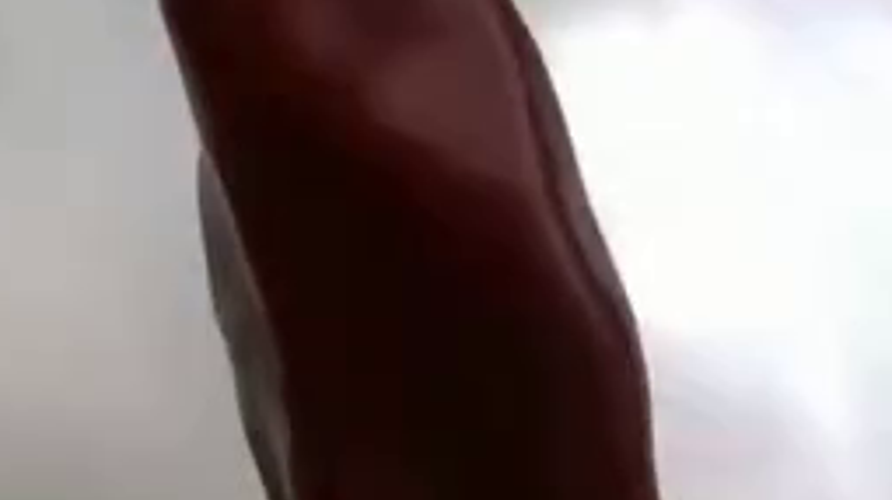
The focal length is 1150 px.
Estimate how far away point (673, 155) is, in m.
0.219
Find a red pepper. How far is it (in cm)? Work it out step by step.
Pixel: (452, 417)
Edges: (274, 451), (645, 398)
Span in the image = √((645 - 274)² + (451 - 398)²) = 375 px
Physical span ≈ 2.9 cm
Distance = focal length × physical span / span in the image = 1150 × 2.9 / 375 = 8.9 cm
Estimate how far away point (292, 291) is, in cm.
8.4
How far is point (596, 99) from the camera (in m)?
0.220
